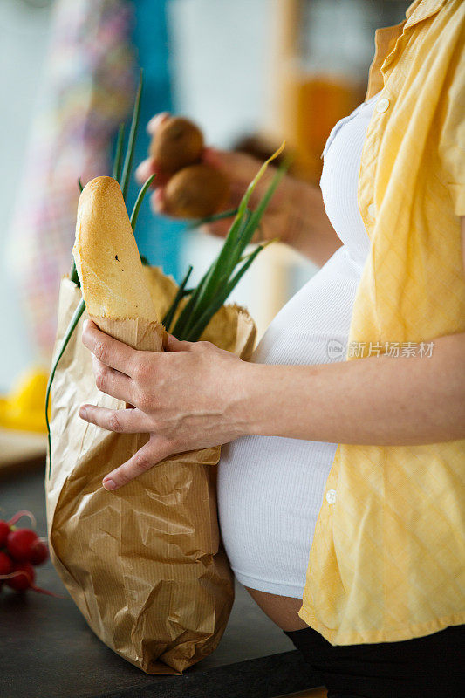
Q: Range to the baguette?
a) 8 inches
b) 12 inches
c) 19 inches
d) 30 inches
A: d
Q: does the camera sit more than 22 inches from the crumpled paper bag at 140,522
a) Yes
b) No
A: a
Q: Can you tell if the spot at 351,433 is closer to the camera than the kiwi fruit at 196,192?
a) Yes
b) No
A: a
